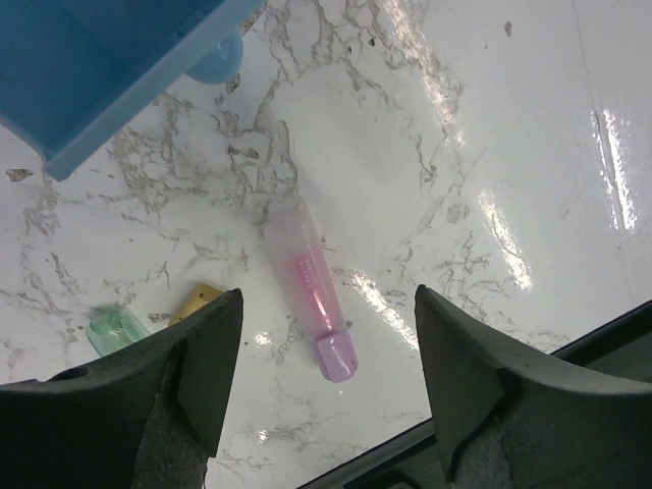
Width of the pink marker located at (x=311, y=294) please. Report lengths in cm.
I'd say 2.7 cm.

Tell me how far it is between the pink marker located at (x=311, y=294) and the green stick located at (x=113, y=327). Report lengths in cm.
approx 9.9 cm

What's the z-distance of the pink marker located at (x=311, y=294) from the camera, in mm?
211 mm or so.

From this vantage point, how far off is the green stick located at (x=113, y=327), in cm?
I'd estimate 19.6 cm.

